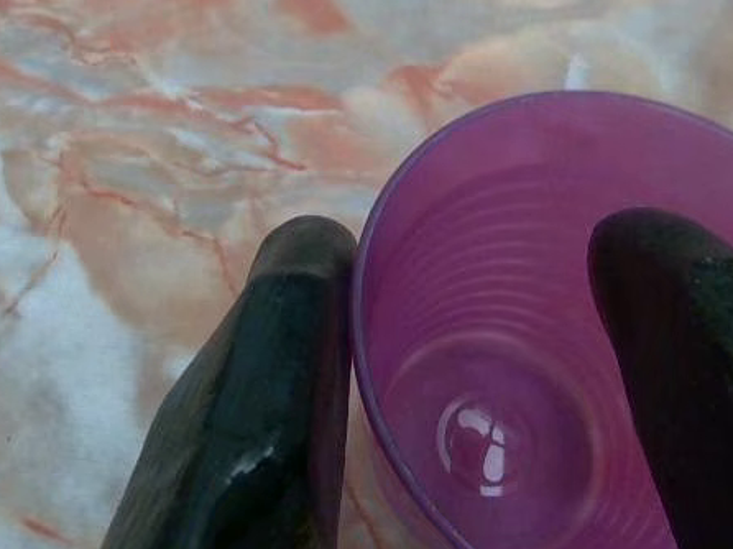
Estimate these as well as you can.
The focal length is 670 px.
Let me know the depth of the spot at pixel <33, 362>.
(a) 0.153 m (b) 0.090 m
a
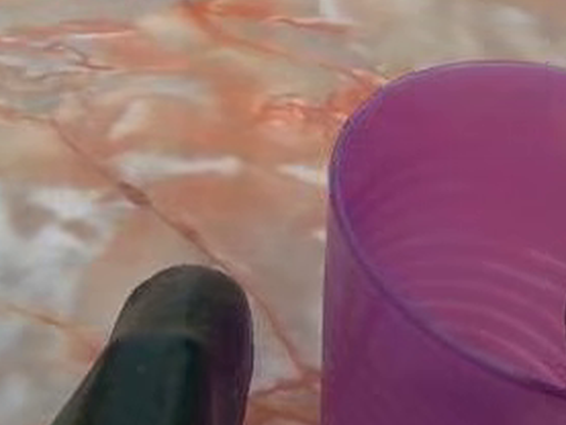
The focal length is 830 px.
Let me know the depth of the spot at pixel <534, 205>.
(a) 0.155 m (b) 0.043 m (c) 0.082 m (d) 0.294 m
a
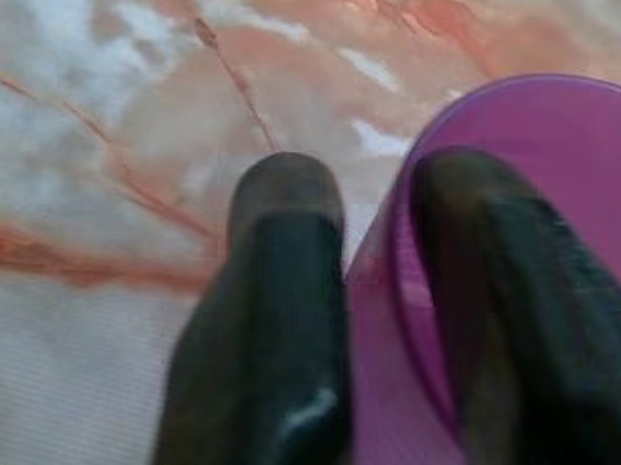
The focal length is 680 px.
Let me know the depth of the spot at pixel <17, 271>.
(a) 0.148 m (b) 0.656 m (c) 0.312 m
a
